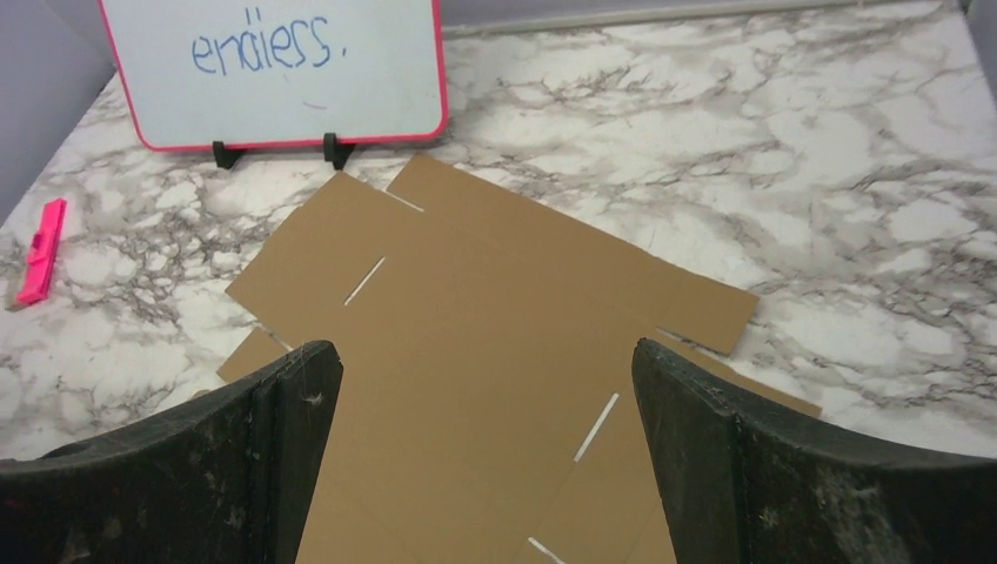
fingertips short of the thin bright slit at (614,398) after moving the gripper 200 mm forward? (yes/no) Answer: No.
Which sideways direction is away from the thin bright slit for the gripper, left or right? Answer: Left.
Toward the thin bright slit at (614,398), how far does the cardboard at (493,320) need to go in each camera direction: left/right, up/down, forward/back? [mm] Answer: 92 mm to the right; 56 mm down; 54 mm back.
